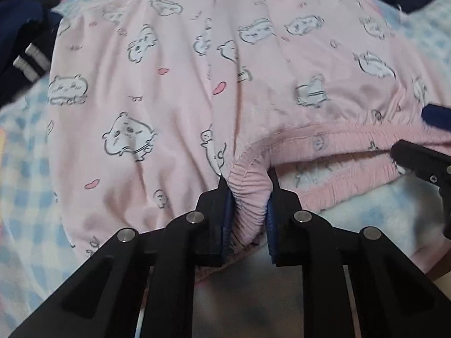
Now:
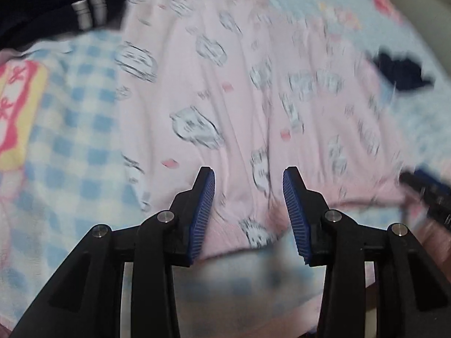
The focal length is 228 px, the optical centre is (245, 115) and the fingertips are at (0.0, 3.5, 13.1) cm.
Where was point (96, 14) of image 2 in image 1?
[38, 61]
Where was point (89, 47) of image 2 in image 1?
[38, 95]
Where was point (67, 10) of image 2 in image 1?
[12, 71]
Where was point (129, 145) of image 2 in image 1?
[53, 179]
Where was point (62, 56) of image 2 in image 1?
[20, 114]
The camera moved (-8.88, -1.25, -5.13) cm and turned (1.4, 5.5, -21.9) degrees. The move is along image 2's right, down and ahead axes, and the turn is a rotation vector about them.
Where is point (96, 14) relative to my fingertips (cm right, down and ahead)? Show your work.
Match in image 1: (38, 61)
Lens distortion: too large to triangulate
Depth ~ 17.3 cm
Right of the camera ~ -14.7 cm
Down from the camera ~ -10.0 cm
From the fingertips = (right, down, depth) - fingertips = (-14.7, -10.0, 17.3) - (0.0, 3.5, 13.1) = (-14.7, -13.5, 4.2) cm
Between the fingers? no
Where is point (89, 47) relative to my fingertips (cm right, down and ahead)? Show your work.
Match in image 1: (38, 95)
Lens distortion: too large to triangulate
Depth ~ 16.3 cm
Right of the camera ~ -14.1 cm
Down from the camera ~ -6.2 cm
From the fingertips = (right, down, depth) - fingertips = (-14.1, -6.2, 16.3) - (0.0, 3.5, 13.1) = (-14.1, -9.7, 3.2) cm
Between the fingers? no
